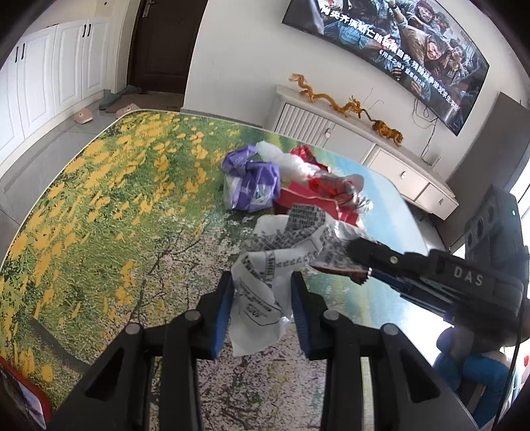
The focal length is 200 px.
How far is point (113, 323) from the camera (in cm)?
10.1
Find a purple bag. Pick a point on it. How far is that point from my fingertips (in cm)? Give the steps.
Where the fingertips would meet: at (261, 276), depth ≈ 13.1 cm
Purple bag: at (251, 181), depth ≈ 18.2 cm
Ahead = object depth - fingertip depth = 18.2 - 13.1 = 5.1 cm
Right of the fingertips ≈ -1.0 cm
Down from the fingertips ≈ -7.2 cm
Distance = √(ahead² + right² + down²) = √(5.1² + (-1.0)² + (-7.2)²) = 8.9 cm
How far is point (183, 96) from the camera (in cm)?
155.9
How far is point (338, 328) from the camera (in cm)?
6.8
